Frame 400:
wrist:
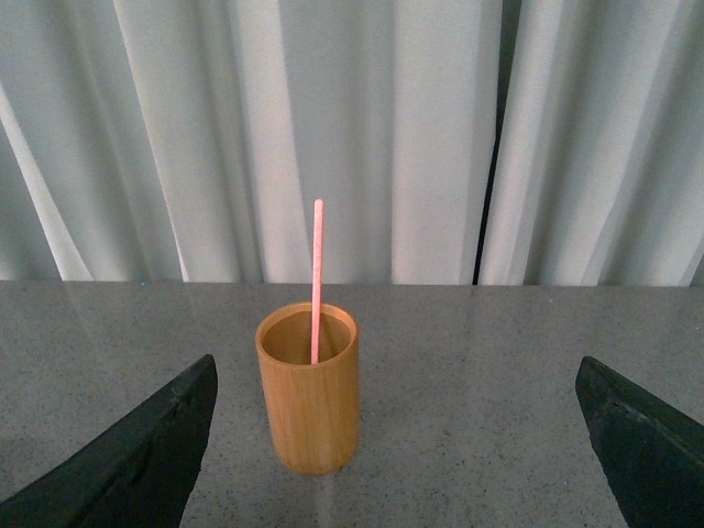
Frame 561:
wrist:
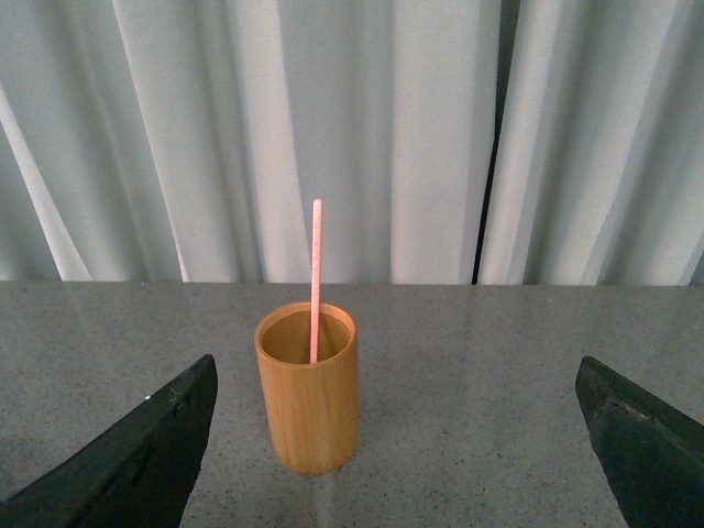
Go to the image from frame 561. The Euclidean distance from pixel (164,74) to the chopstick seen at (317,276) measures 0.323 m.
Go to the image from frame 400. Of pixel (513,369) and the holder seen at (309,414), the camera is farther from pixel (513,369).
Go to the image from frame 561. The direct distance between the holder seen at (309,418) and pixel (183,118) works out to 0.395 m.
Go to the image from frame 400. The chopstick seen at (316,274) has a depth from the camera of 0.369 m.
